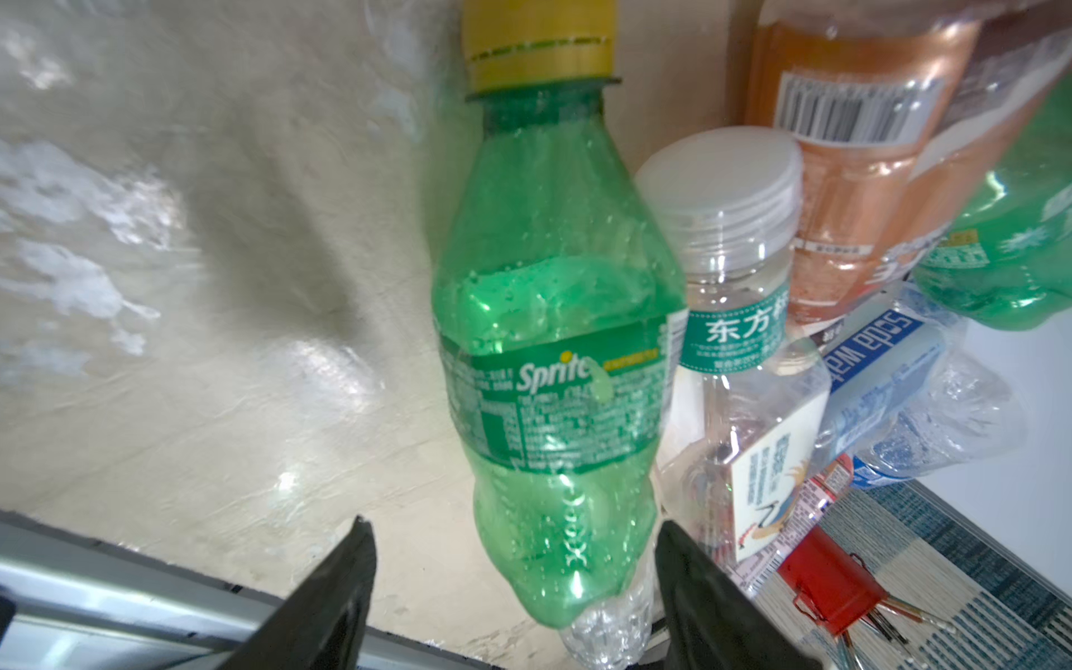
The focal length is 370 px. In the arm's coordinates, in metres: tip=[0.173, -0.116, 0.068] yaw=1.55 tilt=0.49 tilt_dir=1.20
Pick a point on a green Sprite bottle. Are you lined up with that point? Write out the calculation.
Green Sprite bottle: at (560, 280)
Going straight down, the gripper lands at: (501, 518)
Offset right in the picture ≈ 0.017 m
Offset up in the picture ≈ 0.058 m
Picture right, in the arm's axes = (cos(yaw), sin(yaw)) = (cos(1.55), sin(1.55)) = (0.021, 1.000)
Picture up, in the arm's axes = (-sin(yaw), cos(yaw)) = (-1.000, 0.021)
Move = offset right × picture right + offset up × picture up = 0.017 × (0.021, 1.000) + 0.058 × (-1.000, 0.021) = (-0.058, 0.018) m
New position = tip + move = (0.173, -0.116) + (-0.058, 0.018) = (0.115, -0.098) m
Length of the move = √((-0.058)² + 0.018²) = 0.061 m
Lined up (within 0.02 m)? 0.061 ≥ 0.02, so no
